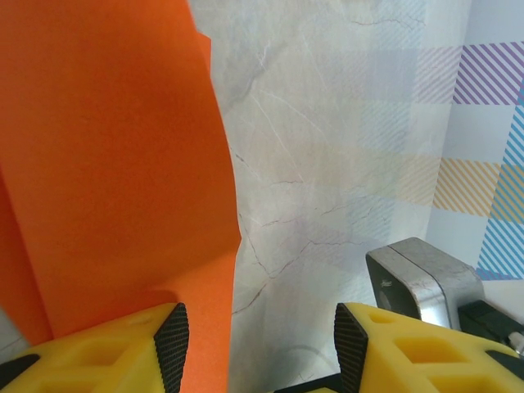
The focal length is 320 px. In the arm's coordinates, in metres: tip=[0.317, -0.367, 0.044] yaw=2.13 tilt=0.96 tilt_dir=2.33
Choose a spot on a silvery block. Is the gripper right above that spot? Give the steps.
Silvery block: pixel (422, 279)
Spot straight below the gripper: (208, 295)
Offset right in the picture ≈ 0.046 m
Offset up in the picture ≈ 0.002 m
Picture right, in the arm's axes = (cos(yaw), sin(yaw)) = (cos(2.13), sin(2.13)) = (-0.531, 0.848)
Picture up, in the arm's axes = (-sin(yaw), cos(yaw)) = (-0.848, -0.531)
Move = offset right × picture right + offset up × picture up = 0.046 × (-0.531, 0.848) + 0.002 × (-0.848, -0.531) = (-0.026, 0.038) m
New position = tip + move = (0.317, -0.367) + (-0.026, 0.038) = (0.291, -0.329) m
Length of the move = √((-0.026)² + 0.038²) = 0.046 m
Lined up (within 0.02 m)? 0.046 ≥ 0.02, so no
